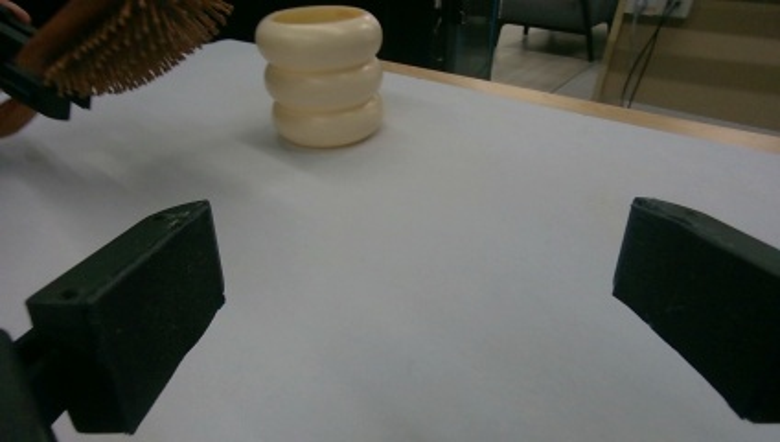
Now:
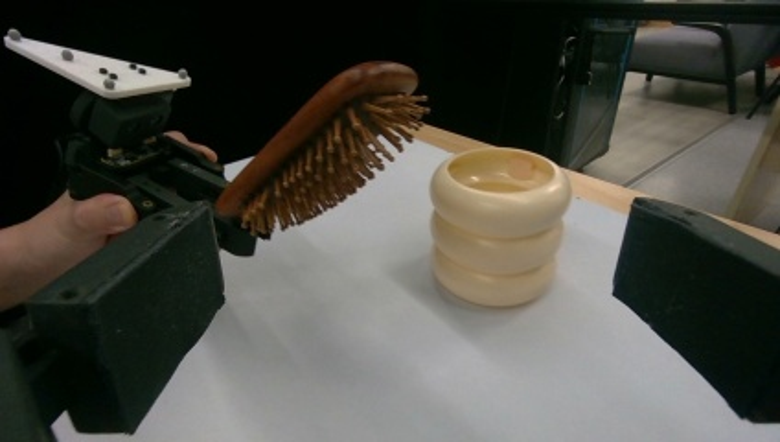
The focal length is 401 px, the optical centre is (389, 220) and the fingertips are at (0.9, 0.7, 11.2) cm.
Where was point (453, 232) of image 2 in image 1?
[284, 77]
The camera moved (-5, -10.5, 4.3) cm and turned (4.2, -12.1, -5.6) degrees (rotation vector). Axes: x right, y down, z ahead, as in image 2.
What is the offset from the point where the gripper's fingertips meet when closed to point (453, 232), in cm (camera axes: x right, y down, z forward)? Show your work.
In image 1: (284, 77)
Lens distortion: small
Corrected for the turn = (284, 77) rotated by (-4.2, 12.1, 5.6) degrees = (384, 108)
Shift in y = 108 − 232 = -124 px
Pixels from centre = 108 − 220 = -112 px
Depth = (focal length × move down − pixels from centre × move ahead) ÷ shift = (401 × (-10.5) − (-112) × 4.3) ÷ (-124) = (-4210.5 − (-481.6)) ÷ (-124) = -3728.9 ÷ (-124) = 30.1 cm
Right of the camera = (x − centre x) × depth ÷ focal length = (453 − 389) × 30.1 ÷ 401 = 4.8 cm
Down from the camera = (y − centre y) × depth ÷ focal length = (232 − 220) × 30.1 ÷ 401 = 0.9 cm
From the fingertips = (right, down, depth) − fingertips = (4.8, 0.9, 30.1) − (0.9, 0.7, 11.2) = (3.9, 0.2, 18.9) cm
Between the fingers? no
